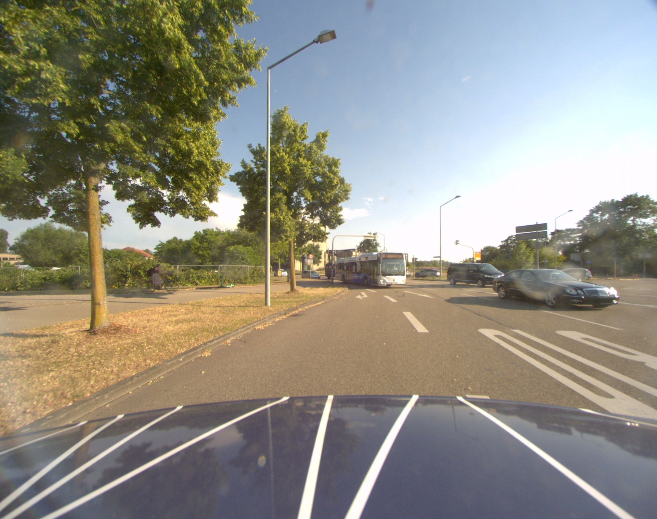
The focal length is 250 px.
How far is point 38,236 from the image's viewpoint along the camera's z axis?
211ft

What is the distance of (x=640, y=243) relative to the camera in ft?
198

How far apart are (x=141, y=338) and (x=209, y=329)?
4.82 ft

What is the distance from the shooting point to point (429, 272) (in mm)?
38466

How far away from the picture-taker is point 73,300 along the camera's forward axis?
37.6ft

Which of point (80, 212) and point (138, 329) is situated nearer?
point (80, 212)

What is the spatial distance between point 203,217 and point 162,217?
1066 mm

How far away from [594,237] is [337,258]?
80.2 m

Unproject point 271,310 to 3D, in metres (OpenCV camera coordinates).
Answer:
(-2.21, 1.98, 9.74)

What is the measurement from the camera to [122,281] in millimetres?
20415

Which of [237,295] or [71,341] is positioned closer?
[71,341]

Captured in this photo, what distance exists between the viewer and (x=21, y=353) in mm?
4723

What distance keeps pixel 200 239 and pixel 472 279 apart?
53.2m

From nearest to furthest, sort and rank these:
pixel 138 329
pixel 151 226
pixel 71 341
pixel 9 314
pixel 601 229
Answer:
pixel 71 341 → pixel 138 329 → pixel 151 226 → pixel 9 314 → pixel 601 229

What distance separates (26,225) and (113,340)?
3297 millimetres

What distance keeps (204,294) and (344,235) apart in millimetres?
16627

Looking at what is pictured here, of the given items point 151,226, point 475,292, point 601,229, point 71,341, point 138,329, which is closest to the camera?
point 71,341

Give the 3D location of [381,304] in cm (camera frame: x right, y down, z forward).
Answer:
(251, 211, 1166)

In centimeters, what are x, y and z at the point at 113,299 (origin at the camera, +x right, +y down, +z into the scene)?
(-1012, 190, 1189)

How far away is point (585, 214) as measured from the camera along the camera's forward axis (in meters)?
68.0

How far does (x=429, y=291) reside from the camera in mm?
18178

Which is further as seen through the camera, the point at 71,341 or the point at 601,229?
the point at 601,229

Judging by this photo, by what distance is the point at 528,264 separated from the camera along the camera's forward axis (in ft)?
154
